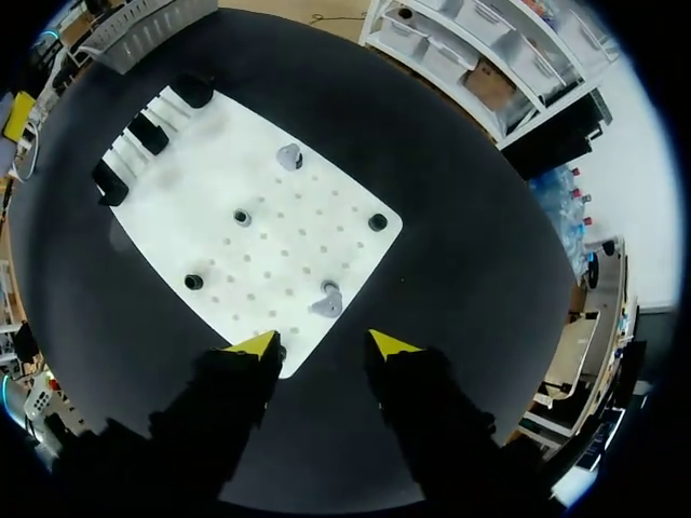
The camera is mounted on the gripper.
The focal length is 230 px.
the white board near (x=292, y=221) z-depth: 16.5 cm
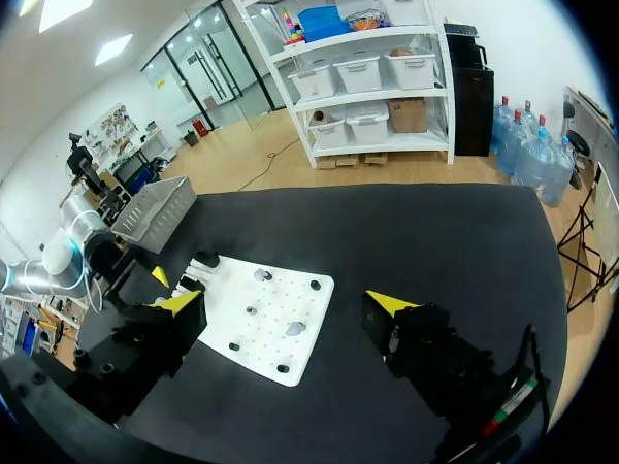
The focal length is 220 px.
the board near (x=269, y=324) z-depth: 27.8 cm
